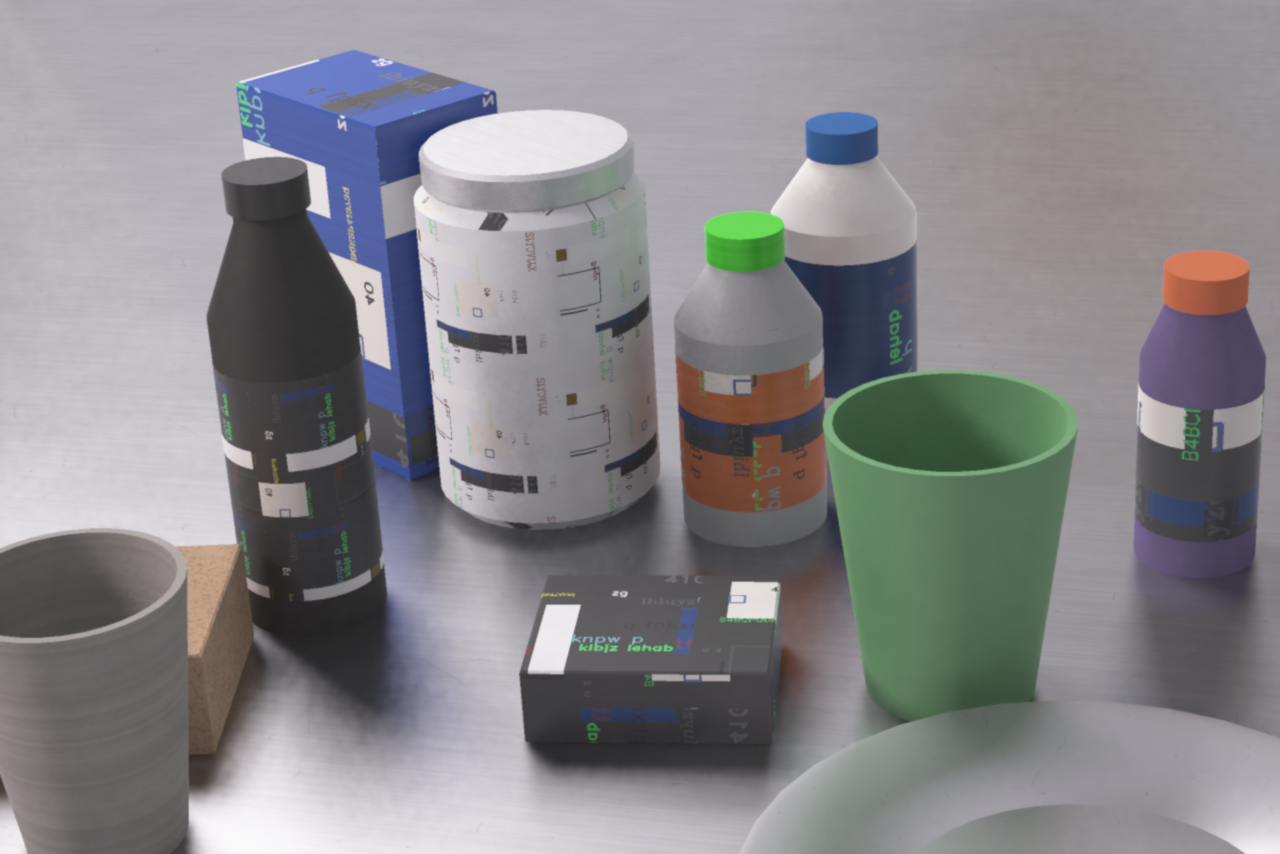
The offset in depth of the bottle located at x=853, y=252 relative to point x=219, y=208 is -34cm.
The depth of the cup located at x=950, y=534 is 80cm.
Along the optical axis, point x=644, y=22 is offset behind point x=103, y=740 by 89cm.
